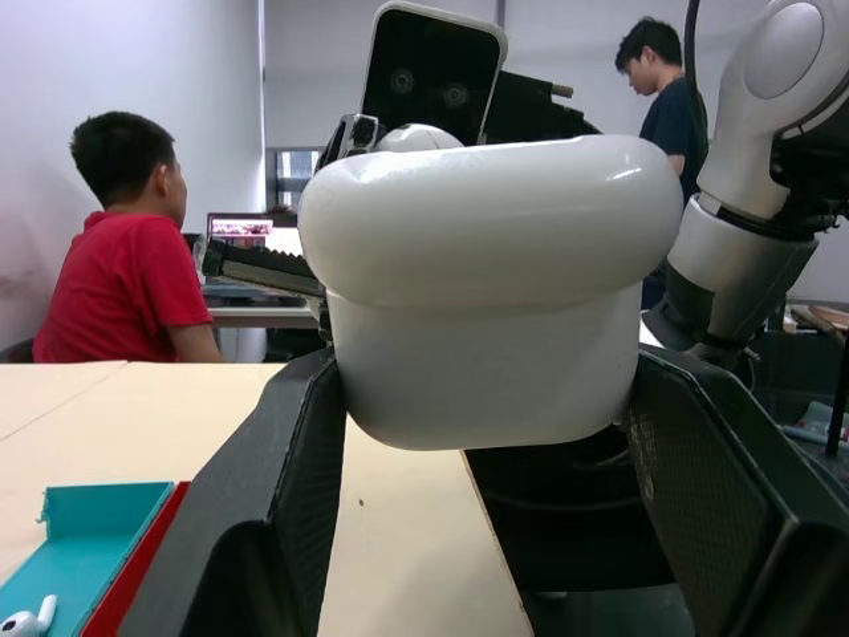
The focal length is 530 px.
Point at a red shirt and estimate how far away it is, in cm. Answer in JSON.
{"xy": [128, 285], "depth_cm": 94.0}
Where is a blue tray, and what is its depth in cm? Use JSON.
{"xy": [60, 569], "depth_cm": 29.0}
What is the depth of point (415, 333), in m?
0.084
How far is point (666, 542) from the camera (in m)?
0.078
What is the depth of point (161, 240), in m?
0.960
